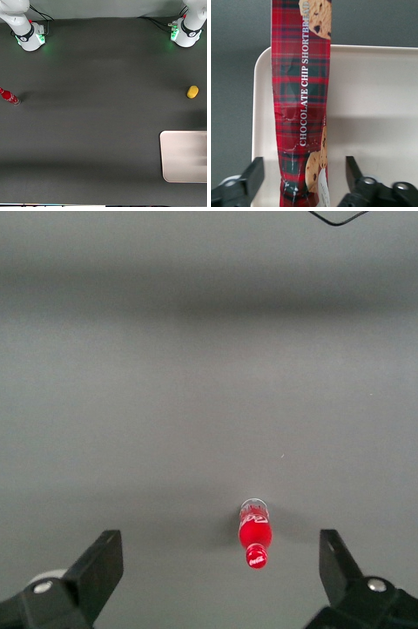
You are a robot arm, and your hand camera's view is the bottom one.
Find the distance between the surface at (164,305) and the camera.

62.3 centimeters

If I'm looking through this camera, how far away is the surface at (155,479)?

64.7 centimeters

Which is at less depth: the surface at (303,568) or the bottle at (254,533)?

the bottle at (254,533)

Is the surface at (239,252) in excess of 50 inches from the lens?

no

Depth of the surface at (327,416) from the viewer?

61.0 centimeters

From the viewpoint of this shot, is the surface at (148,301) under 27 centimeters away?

no

